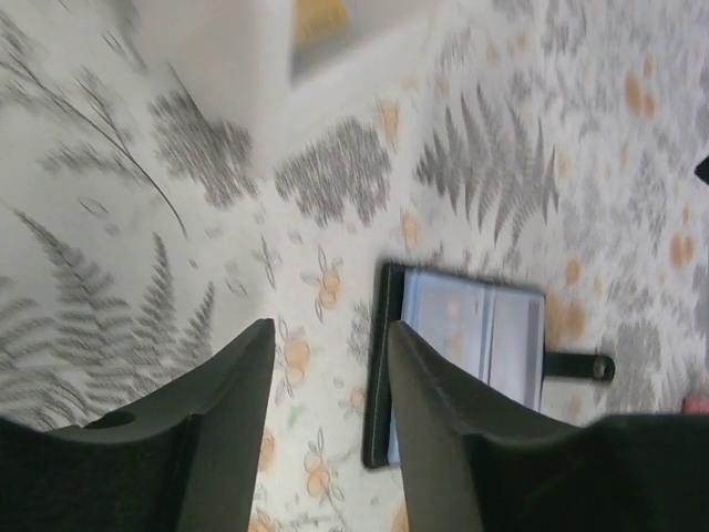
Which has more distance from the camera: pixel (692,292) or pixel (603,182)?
Pixel (692,292)
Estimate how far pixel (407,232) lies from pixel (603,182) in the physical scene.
24.8 cm
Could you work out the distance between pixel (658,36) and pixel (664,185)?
15.6 cm
